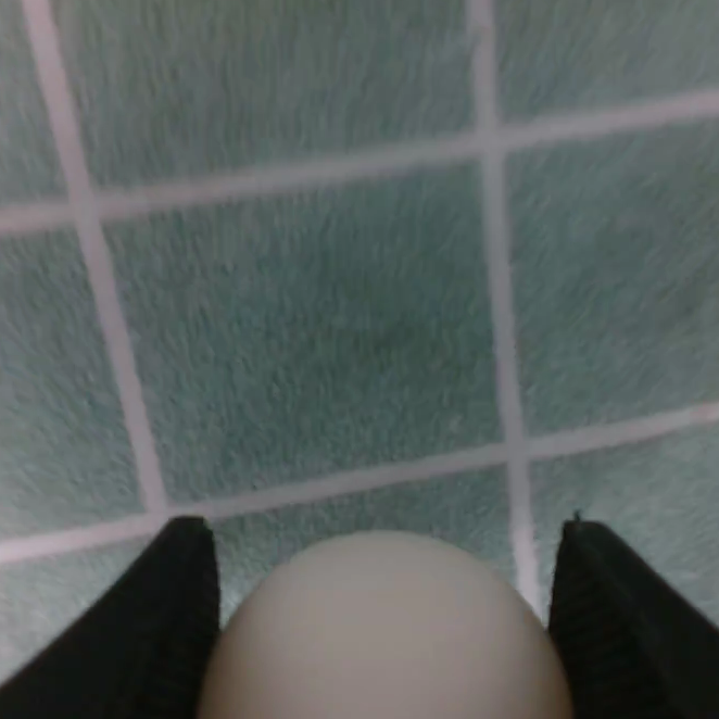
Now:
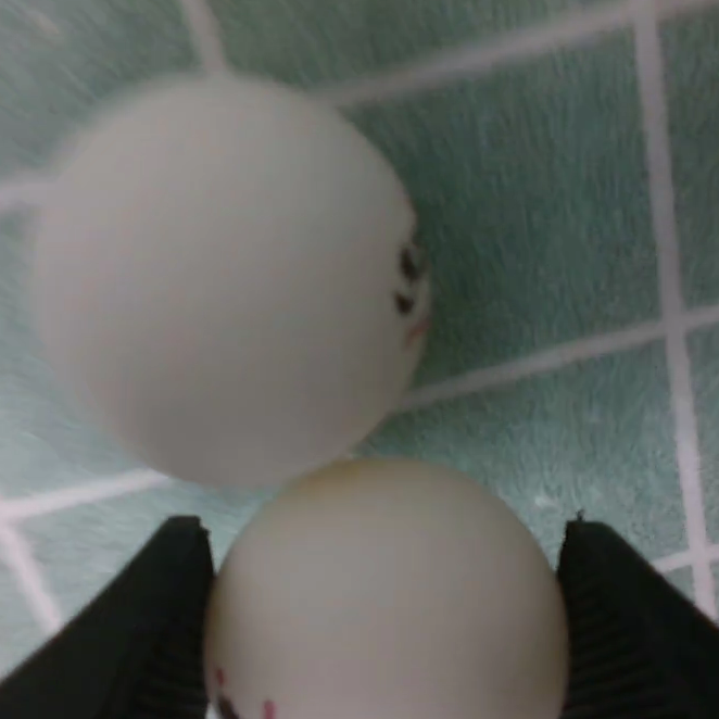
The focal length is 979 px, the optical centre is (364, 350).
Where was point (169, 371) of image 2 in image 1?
out of view
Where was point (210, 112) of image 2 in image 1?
out of view
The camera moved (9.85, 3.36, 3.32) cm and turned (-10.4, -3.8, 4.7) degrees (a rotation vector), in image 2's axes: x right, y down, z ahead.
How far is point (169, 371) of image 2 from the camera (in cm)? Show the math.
Same point in image 1: out of view, so can't triangulate
Depth by eye ≈ 8.5 cm
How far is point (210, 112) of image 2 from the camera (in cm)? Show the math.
Same point in image 1: out of view, so can't triangulate
Depth by eye ≈ 8.7 cm
